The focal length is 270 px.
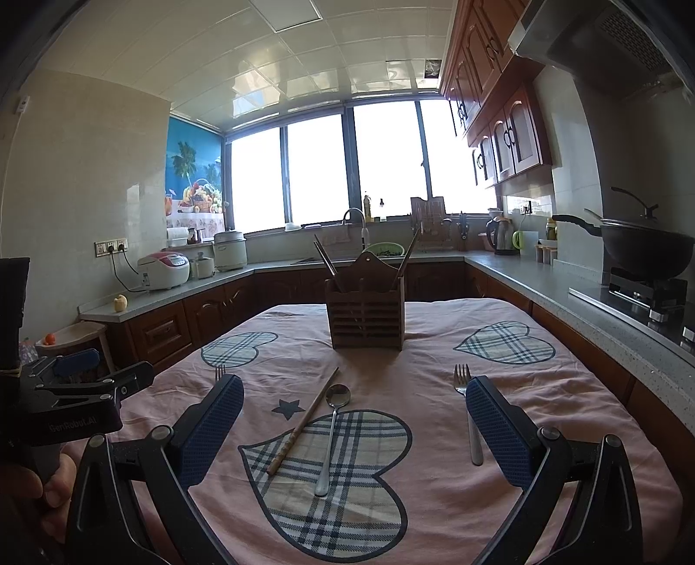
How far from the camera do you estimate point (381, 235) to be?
212.8 cm

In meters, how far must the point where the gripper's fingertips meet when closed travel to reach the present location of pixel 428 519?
0.17

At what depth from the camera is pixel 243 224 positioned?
8.459ft

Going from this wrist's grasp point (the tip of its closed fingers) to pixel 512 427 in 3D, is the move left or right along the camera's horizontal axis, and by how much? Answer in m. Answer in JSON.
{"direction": "right", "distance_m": 0.049}

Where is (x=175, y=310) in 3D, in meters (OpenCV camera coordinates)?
(-0.871, 0.063, 1.103)

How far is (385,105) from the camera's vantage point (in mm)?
2037

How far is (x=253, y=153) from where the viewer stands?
236.9 cm

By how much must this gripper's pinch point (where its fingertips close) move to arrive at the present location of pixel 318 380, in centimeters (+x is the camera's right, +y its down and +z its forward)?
(-5.7, 9.7, 28.5)

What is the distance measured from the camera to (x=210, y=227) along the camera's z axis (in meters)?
2.28

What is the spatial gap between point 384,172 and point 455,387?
2252mm

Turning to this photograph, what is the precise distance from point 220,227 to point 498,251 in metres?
2.50

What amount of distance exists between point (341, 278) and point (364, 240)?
5.045 feet

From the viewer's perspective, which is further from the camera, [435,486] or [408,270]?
[408,270]

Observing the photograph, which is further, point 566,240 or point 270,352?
point 566,240

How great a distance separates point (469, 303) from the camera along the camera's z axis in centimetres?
73.5

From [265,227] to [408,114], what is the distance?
178.6 centimetres

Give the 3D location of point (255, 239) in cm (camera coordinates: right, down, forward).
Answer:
(-94.6, -57.3, 244.0)

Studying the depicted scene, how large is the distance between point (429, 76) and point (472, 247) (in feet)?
4.94

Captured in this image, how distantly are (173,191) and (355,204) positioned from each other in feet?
5.35

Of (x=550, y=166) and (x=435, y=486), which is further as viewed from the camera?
(x=550, y=166)

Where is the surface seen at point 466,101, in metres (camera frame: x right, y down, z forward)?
(0.768, -1.327, 1.321)

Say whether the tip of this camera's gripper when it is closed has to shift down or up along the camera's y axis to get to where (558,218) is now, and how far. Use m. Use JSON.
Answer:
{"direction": "up", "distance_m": 0.290}

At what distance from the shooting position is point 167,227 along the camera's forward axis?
1712mm

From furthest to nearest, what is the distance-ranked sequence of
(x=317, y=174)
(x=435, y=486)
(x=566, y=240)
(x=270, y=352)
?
1. (x=317, y=174)
2. (x=566, y=240)
3. (x=270, y=352)
4. (x=435, y=486)

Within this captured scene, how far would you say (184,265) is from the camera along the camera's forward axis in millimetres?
1338

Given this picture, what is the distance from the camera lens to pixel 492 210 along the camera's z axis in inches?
78.06

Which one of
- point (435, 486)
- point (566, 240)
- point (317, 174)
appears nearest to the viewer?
point (435, 486)
